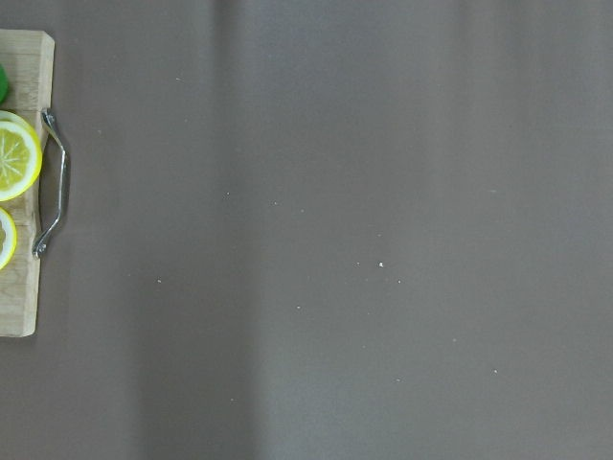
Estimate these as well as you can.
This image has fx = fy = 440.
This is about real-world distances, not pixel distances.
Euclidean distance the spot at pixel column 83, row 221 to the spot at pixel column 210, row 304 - 12.0 centimetres
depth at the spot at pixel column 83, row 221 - 35.3 centimetres
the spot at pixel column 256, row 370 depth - 34.8 centimetres
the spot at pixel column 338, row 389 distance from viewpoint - 34.8 centimetres
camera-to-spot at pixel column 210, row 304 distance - 35.0 centimetres
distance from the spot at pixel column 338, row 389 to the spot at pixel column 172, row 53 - 30.1 centimetres
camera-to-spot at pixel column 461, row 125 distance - 36.1 centimetres
